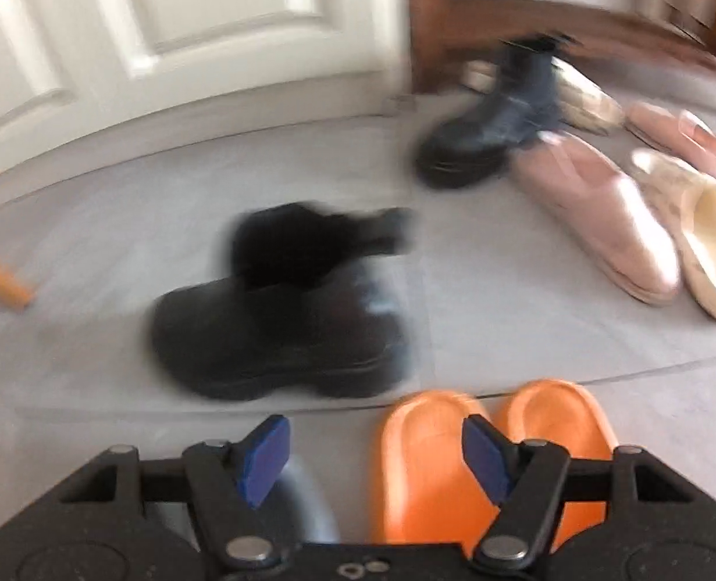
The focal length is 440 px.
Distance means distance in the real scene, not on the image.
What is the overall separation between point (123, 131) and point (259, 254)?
19.06 inches

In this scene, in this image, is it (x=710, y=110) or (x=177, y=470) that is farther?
(x=710, y=110)

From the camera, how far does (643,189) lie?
0.436m

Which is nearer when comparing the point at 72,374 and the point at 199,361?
the point at 199,361

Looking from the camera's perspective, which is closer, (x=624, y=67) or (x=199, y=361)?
(x=199, y=361)

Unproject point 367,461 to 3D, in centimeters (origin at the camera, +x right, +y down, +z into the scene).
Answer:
(0.6, 13.0, 31.5)

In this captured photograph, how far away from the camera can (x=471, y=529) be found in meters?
0.256

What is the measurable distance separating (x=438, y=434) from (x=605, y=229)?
26.6 cm

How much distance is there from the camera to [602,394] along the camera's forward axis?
1.060ft

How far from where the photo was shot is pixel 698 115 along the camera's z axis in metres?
0.585

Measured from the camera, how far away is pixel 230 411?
1.148ft

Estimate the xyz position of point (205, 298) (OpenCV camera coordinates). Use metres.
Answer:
(-0.122, 0.006, 0.335)

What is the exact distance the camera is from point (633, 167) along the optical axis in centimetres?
45.8

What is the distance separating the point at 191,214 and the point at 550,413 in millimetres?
454

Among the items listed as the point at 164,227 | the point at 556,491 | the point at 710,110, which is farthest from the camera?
the point at 710,110

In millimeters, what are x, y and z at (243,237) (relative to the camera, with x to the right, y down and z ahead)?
(-71, -34, 265)

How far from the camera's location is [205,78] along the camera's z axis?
0.509 meters

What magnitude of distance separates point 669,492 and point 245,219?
262 mm

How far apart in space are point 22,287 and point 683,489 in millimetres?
641

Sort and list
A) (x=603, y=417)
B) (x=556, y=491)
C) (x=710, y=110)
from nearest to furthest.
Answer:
(x=556, y=491) < (x=603, y=417) < (x=710, y=110)

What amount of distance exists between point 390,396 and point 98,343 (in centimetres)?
31.9

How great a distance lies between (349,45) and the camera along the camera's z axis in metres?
0.487

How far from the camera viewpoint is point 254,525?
2.48 inches
